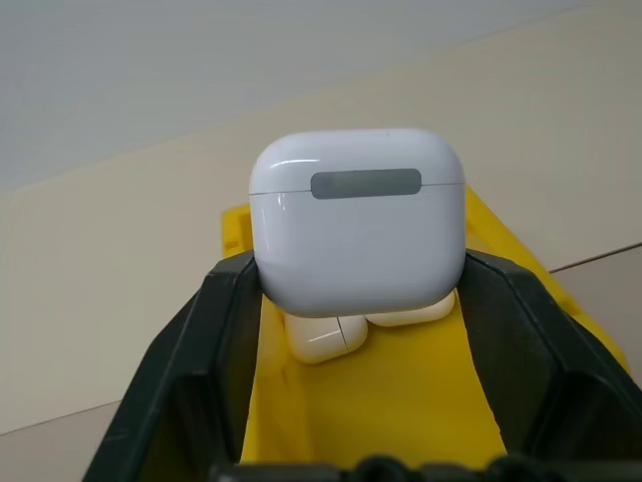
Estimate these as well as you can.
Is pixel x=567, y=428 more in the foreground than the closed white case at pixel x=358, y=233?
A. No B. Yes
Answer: B
